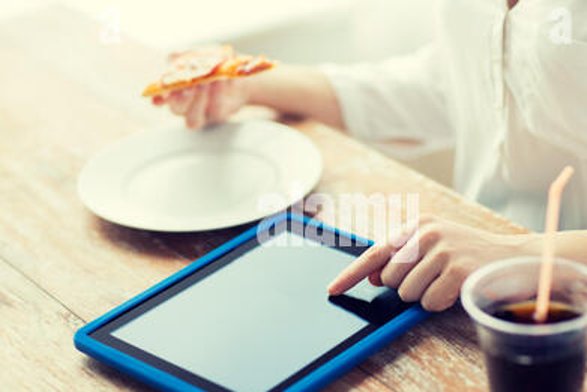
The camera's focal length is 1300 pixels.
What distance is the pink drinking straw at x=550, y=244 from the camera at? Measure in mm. 899mm
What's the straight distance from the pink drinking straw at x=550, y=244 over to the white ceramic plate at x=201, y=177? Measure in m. 0.570m
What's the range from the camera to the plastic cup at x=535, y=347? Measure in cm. 88.9cm
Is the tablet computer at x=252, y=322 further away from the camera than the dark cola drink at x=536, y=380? yes
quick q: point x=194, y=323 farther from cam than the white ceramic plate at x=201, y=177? no
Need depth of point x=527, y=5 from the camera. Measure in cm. 129.8cm
